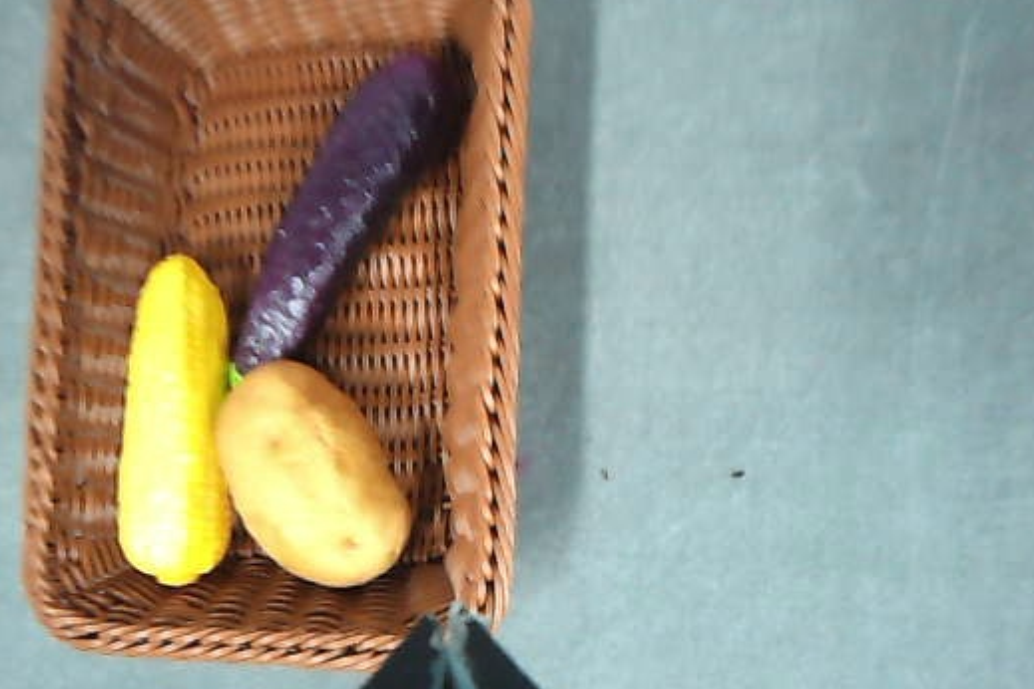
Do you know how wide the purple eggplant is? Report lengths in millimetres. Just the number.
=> 34
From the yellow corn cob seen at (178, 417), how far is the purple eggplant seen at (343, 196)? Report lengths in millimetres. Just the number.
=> 107
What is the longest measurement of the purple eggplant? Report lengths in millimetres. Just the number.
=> 157
